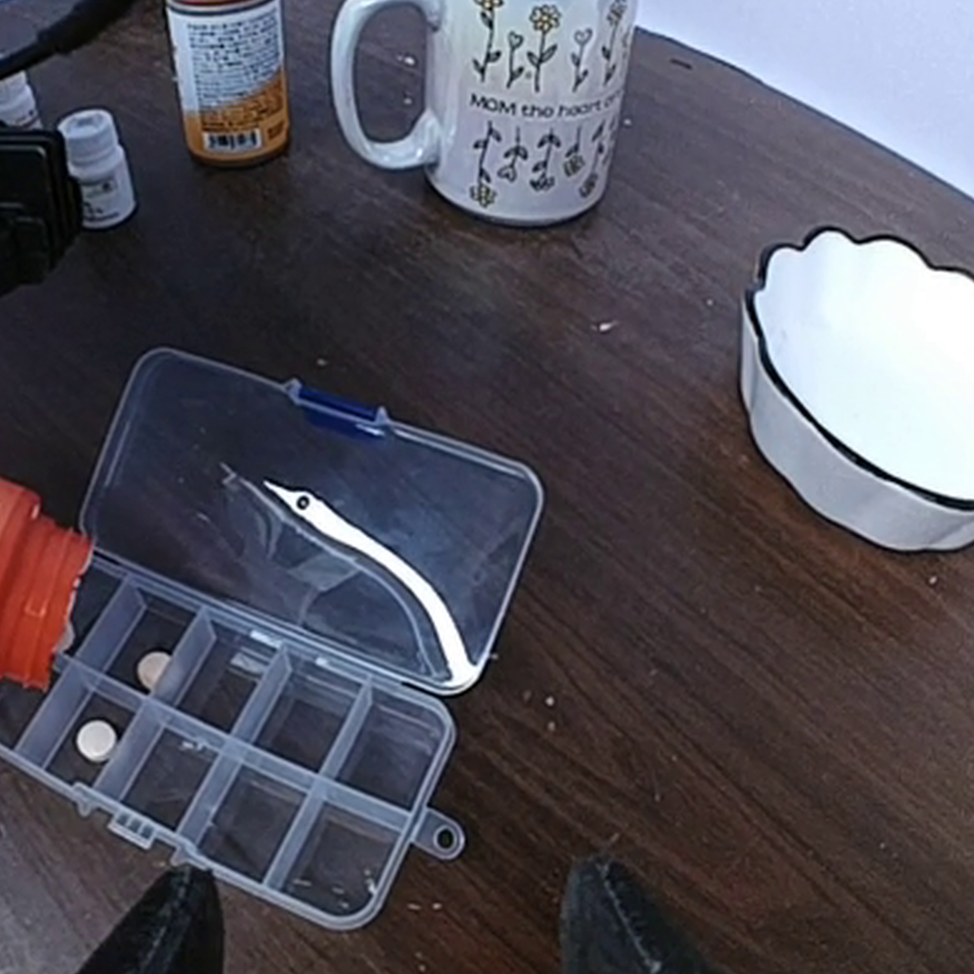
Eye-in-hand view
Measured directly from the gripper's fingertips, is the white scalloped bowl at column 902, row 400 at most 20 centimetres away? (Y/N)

N

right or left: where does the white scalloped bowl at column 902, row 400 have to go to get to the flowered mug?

left

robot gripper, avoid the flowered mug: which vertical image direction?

down

